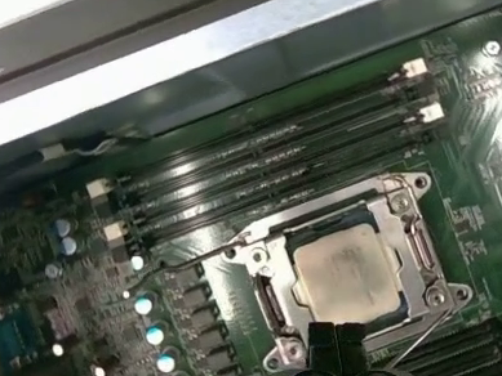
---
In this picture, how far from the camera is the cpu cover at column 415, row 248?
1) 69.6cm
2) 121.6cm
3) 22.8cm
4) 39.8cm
3

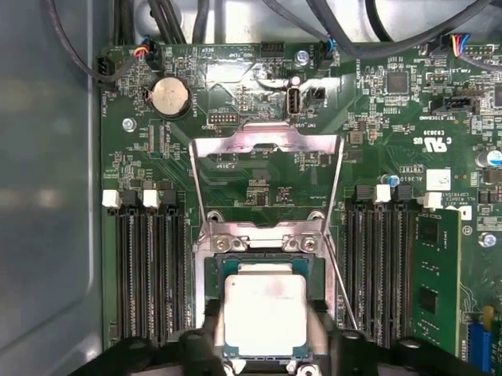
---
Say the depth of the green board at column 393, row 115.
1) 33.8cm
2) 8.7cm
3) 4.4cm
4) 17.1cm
4

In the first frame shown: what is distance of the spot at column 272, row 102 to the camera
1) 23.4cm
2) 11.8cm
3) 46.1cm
1

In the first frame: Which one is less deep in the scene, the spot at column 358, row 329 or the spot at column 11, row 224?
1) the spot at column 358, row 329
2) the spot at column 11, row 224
1

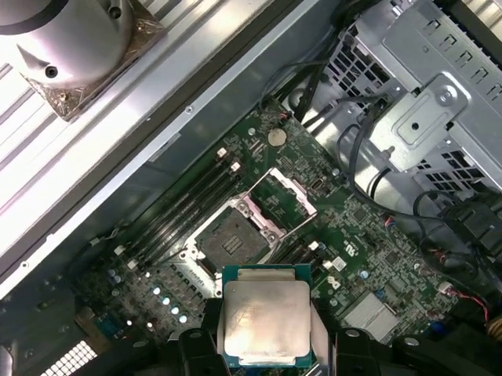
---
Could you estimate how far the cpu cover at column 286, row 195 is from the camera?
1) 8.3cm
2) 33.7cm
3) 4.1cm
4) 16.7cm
2

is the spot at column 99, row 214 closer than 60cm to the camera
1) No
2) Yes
2

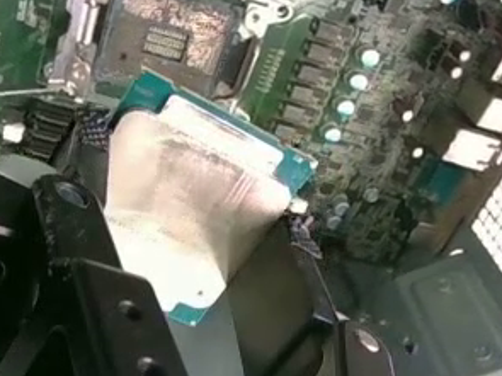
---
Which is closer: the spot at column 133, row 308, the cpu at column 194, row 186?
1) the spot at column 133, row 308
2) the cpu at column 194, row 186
1

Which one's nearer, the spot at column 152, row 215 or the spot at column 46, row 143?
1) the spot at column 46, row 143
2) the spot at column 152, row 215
2

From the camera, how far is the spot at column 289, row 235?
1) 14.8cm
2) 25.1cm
1

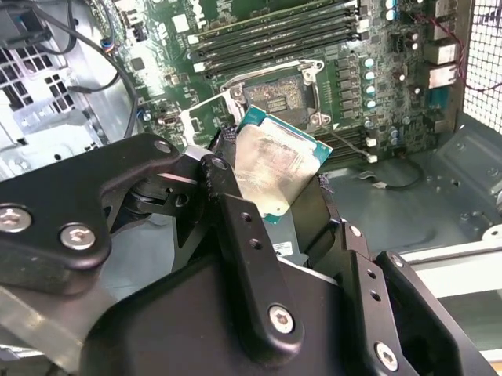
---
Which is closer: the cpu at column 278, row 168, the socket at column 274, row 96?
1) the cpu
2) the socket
1

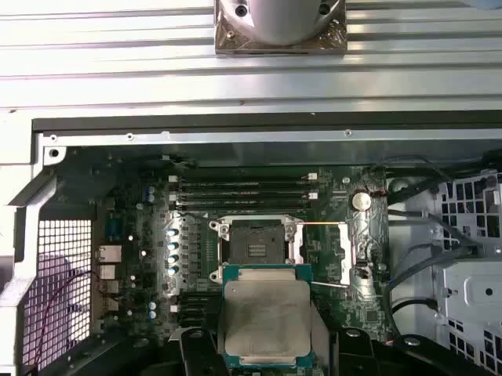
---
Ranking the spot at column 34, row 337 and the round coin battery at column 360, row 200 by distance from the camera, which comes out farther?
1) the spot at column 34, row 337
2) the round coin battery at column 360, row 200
2

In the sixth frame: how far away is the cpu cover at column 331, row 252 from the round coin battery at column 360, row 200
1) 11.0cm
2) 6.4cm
2

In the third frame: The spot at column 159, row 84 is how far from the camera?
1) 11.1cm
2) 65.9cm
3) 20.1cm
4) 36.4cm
4

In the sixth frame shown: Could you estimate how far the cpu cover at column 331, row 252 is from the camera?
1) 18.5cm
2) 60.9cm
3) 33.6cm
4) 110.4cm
3

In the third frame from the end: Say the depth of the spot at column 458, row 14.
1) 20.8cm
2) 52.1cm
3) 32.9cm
3

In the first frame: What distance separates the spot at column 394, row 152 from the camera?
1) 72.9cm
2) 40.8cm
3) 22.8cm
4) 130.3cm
3

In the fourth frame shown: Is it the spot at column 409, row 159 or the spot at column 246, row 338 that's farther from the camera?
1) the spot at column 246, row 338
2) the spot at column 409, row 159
2

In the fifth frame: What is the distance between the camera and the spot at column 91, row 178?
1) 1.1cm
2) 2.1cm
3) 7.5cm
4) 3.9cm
3

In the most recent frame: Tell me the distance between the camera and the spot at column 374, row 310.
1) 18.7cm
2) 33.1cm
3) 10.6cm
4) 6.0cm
2

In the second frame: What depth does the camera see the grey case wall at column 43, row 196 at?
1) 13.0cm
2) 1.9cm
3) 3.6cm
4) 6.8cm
1

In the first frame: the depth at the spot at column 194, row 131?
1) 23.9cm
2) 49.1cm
1

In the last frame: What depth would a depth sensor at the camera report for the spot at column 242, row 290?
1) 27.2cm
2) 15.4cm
2

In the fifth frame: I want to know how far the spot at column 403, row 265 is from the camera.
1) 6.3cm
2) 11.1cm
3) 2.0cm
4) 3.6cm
2

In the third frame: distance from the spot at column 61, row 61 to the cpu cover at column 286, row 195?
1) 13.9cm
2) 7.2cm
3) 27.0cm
3

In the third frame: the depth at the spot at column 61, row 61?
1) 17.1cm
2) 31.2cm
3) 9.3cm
2

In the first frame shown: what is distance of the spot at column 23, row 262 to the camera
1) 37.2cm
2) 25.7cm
2

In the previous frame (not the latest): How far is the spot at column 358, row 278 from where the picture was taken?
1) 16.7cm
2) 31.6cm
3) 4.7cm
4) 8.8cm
4

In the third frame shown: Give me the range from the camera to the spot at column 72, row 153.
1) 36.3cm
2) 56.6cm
1

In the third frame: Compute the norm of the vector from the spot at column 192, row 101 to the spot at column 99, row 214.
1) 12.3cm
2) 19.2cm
1

